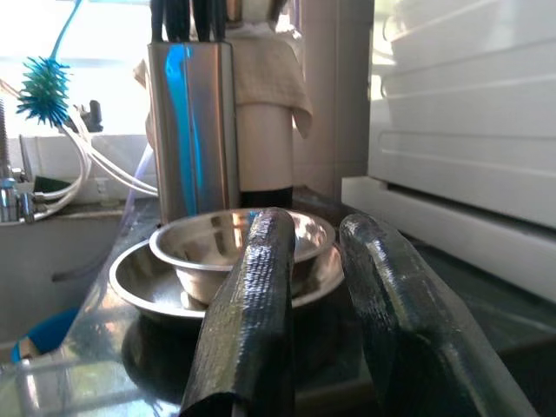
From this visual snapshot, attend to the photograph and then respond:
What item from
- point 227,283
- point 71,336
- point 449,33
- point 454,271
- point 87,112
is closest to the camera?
point 227,283

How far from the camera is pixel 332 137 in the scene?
744 millimetres

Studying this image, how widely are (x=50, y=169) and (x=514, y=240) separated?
0.696 m

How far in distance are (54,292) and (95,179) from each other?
0.213 metres

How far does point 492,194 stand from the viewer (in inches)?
13.98

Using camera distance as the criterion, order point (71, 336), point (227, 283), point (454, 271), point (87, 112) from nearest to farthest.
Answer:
point (227, 283) < point (71, 336) < point (454, 271) < point (87, 112)

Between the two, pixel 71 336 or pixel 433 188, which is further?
pixel 433 188

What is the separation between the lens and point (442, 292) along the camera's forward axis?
2.45 inches

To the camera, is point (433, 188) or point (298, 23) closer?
point (433, 188)

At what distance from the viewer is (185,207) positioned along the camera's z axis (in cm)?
44.2

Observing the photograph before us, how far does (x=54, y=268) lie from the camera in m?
0.583

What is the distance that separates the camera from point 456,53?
0.393 m

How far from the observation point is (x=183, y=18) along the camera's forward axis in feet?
1.457

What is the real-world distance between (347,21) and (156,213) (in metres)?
0.538

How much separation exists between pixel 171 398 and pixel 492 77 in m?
0.405

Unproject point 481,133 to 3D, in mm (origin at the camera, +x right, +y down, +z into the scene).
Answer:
(224, -73, 367)

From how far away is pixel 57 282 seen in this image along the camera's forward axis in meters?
0.590

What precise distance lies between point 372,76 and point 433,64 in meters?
0.147

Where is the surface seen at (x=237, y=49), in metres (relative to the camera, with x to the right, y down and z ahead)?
(-0.060, -0.229, 0.512)

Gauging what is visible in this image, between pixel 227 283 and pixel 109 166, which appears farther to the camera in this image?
pixel 109 166

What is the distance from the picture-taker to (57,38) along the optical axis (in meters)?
0.466

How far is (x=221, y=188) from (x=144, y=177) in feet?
0.809

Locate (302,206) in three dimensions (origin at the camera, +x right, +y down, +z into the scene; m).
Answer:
(0.042, 0.009, 0.564)
